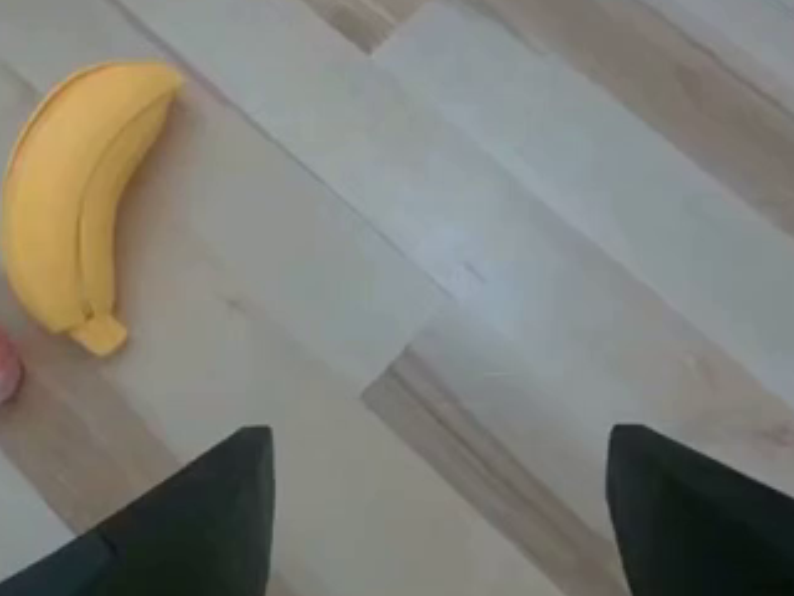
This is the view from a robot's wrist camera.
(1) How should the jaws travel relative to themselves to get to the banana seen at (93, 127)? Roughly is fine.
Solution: 9cm to the left / 2cm up / 15cm forward
